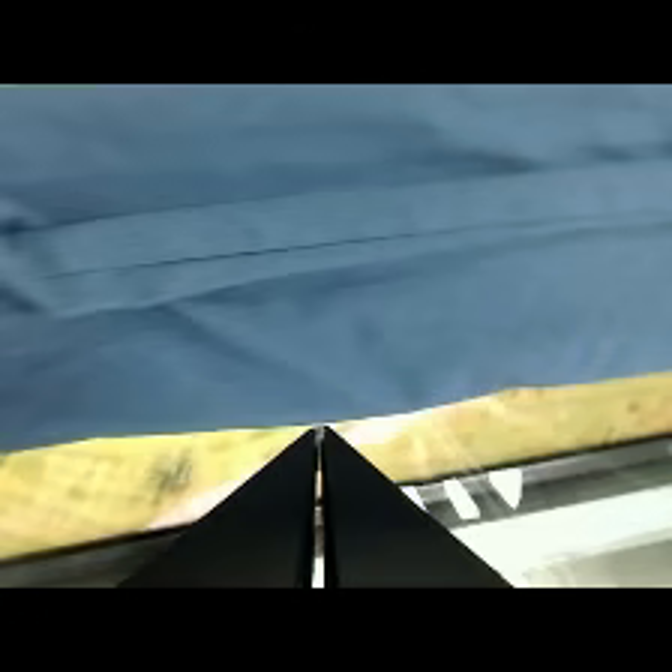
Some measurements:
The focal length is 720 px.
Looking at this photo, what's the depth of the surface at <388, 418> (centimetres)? 39
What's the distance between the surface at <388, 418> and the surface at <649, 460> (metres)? 0.18
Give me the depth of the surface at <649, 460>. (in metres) 0.45
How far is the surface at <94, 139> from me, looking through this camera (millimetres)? 299
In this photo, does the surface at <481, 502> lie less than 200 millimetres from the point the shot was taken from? no
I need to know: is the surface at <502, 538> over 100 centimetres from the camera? no
